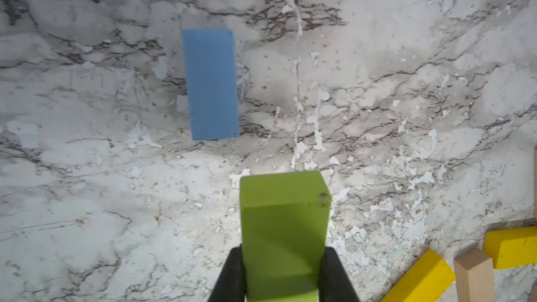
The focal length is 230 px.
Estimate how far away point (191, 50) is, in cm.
13.1
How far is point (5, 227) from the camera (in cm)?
13.8
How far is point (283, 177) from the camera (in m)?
0.081
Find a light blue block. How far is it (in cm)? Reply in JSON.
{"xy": [209, 84], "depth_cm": 13.5}
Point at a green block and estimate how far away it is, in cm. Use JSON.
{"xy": [283, 230], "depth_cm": 7.6}
